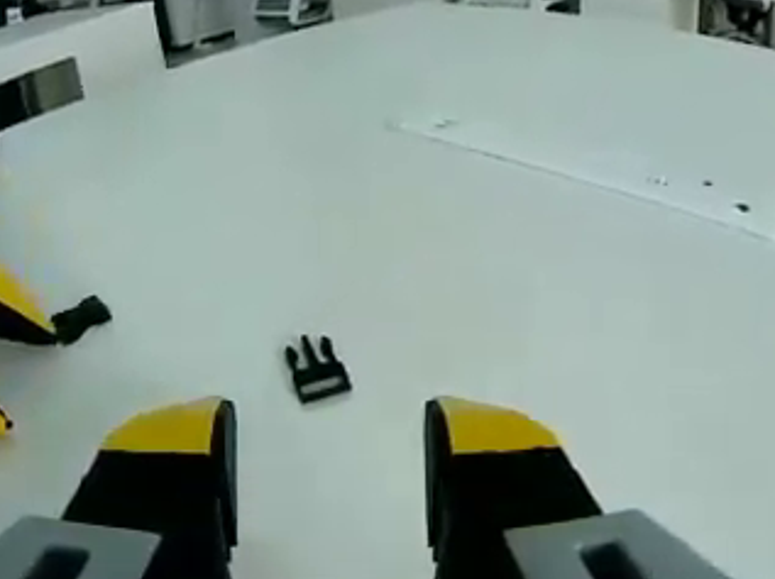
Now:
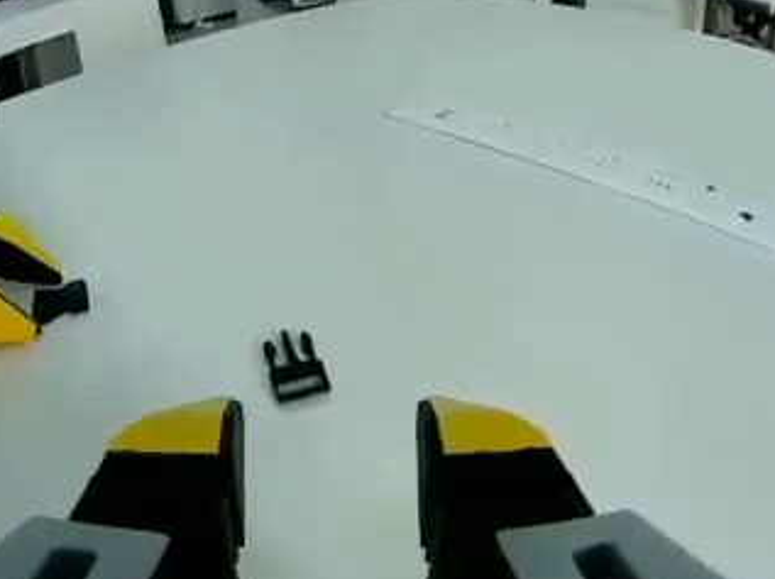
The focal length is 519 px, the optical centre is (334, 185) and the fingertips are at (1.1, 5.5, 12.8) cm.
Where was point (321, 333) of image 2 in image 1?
[336, 337]
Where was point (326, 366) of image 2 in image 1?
[347, 368]
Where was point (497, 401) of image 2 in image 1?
[505, 402]
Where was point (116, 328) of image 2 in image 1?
[127, 346]
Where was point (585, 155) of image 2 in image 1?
[585, 157]
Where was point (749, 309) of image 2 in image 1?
[748, 296]
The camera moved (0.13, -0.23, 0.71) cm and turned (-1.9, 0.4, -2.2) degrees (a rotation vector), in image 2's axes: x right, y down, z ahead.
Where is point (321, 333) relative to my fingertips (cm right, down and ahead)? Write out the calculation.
Same point in image 1: (336, 337)
Lens distortion: too large to triangulate
Depth by eye: about 20.1 cm
Right of the camera: about -0.5 cm
Down from the camera: about 5.9 cm
Offset = (right, down, depth) - fingertips = (-0.5, 5.9, 20.1) - (1.1, 5.5, 12.8) = (-1.6, 0.4, 7.3) cm
If I closed now, would that point be between the fingertips? no
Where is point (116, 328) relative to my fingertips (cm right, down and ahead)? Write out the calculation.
Same point in image 1: (127, 346)
Lens distortion: too large to triangulate
Depth by eye: about 20.9 cm
Right of the camera: about -9.7 cm
Down from the camera: about 6.4 cm
Offset = (right, down, depth) - fingertips = (-9.7, 6.4, 20.9) - (1.1, 5.5, 12.8) = (-10.8, 0.9, 8.1) cm
If I closed now, would that point be between the fingertips? no
